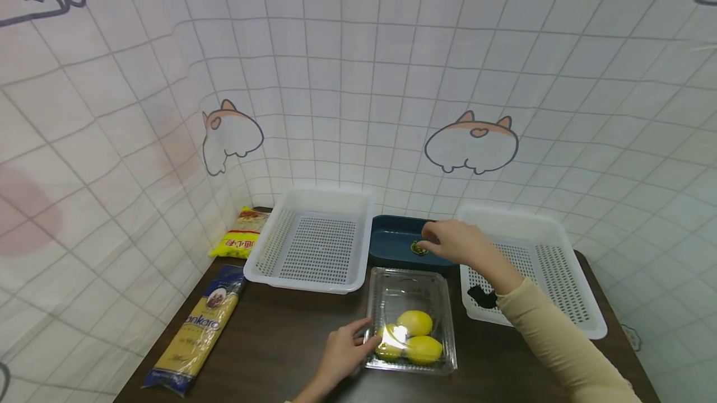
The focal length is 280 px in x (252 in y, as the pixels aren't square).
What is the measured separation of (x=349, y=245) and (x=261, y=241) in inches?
9.65

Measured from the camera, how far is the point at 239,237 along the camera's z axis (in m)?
0.766

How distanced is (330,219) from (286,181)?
0.186m

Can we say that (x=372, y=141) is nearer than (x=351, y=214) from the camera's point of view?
Yes

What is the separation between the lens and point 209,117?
24.19 inches

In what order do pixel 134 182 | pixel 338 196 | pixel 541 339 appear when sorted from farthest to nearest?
pixel 338 196
pixel 134 182
pixel 541 339

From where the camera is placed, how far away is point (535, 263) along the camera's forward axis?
768 millimetres

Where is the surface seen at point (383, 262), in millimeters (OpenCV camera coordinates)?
(64, 177, 734)

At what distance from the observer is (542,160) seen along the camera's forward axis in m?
0.658

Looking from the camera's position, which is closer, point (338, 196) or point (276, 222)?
point (276, 222)

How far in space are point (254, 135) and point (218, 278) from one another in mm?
410

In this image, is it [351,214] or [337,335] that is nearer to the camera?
[337,335]

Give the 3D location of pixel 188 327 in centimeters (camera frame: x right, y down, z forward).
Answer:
(-36.8, 30.1, 59.9)

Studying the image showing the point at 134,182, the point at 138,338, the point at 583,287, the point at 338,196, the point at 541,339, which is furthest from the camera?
the point at 338,196

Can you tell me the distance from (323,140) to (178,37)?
0.358 metres

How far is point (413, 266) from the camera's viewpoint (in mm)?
717

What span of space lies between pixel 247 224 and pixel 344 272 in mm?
322

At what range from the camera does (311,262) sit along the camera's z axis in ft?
2.456

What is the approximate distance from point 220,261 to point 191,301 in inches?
5.11

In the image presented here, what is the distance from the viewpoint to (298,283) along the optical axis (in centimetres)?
60.6

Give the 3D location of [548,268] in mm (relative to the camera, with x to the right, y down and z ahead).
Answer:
(488, 192, 718)

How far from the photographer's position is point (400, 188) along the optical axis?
794mm

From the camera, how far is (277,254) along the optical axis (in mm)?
753
